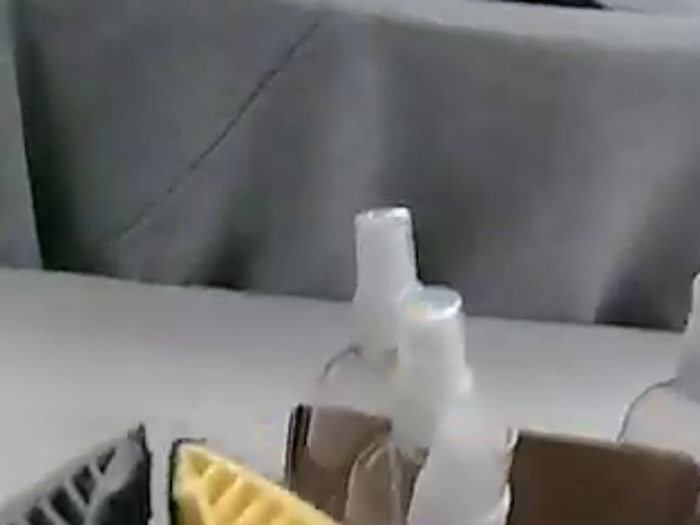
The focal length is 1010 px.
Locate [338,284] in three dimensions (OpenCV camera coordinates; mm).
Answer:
(-7, 13, 612)

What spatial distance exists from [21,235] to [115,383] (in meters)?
0.166

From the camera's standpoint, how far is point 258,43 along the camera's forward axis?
543 millimetres

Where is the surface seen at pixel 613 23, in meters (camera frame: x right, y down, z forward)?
(0.139, -0.127, 0.554)

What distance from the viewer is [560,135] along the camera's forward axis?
57.9 cm

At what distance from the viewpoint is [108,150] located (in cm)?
58.9

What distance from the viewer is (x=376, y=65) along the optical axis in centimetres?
54.9

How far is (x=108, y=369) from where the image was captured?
19.60 inches

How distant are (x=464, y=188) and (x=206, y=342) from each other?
180 millimetres

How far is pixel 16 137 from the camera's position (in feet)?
1.889

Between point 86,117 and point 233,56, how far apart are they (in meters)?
0.099

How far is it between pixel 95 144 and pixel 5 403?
0.184m

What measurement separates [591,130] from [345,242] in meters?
0.151

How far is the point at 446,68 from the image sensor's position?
55.0cm

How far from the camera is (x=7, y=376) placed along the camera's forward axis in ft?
1.577

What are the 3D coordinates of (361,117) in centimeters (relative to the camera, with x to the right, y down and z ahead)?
(0.6, -8.1, 56.8)

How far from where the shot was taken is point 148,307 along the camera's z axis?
546 millimetres

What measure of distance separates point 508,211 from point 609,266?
7.3 centimetres

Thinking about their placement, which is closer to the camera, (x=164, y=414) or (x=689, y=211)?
(x=164, y=414)
